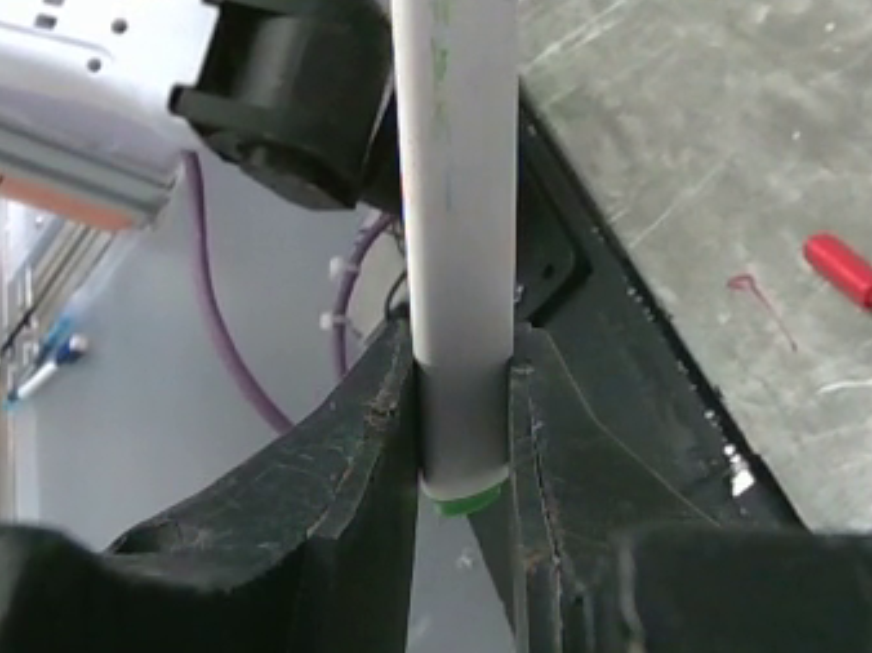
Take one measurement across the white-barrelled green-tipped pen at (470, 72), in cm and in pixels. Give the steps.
True span: about 1.3 cm
Opposite edges: (396, 72), (517, 72)
Apparent span = 517 - 396 = 121 px
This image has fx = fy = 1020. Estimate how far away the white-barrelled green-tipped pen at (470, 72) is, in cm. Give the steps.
Depth = focal length * true span / apparent span = 1020 * 1.3 / 121 = 11.0 cm
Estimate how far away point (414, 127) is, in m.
0.112
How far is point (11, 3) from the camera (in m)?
0.405
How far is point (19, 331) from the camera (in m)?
0.923
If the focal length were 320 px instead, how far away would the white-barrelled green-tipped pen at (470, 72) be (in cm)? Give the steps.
Depth = focal length * true span / apparent span = 320 * 1.3 / 121 = 3.4 cm
